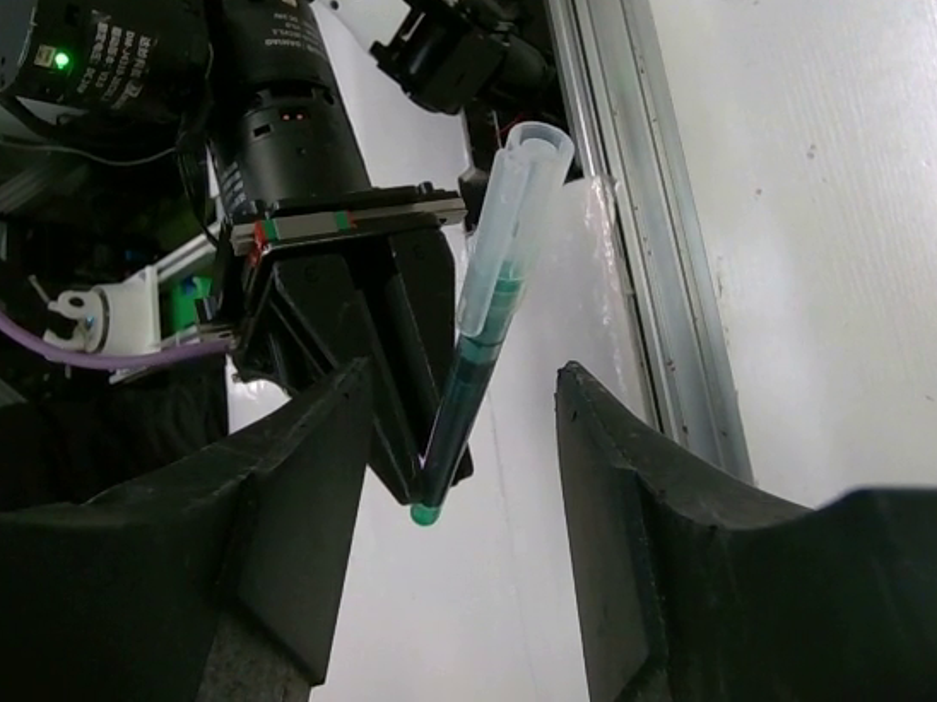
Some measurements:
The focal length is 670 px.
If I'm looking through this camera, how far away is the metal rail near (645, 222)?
504 millimeters
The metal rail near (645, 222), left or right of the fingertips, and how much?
121 millimeters to the right
